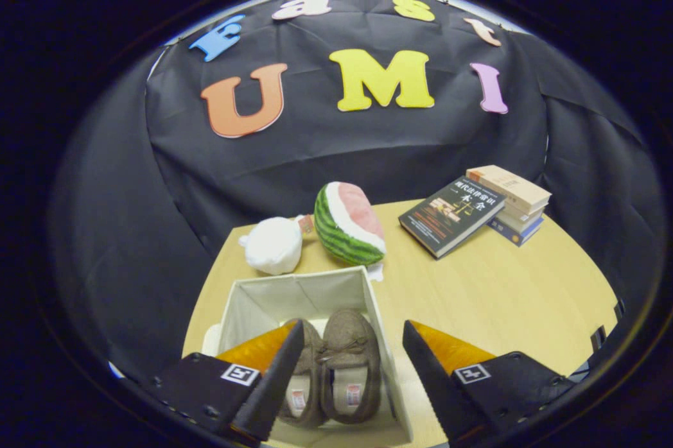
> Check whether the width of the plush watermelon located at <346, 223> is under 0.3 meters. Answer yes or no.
Yes
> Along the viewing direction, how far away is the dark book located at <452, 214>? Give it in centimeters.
49.7 centimeters
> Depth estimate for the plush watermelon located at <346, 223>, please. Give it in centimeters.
42.5 centimeters
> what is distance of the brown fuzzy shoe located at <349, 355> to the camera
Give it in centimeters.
26.5 centimeters
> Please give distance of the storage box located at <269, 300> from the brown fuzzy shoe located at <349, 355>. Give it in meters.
0.161 meters
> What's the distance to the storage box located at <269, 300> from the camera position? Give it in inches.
11.6 inches
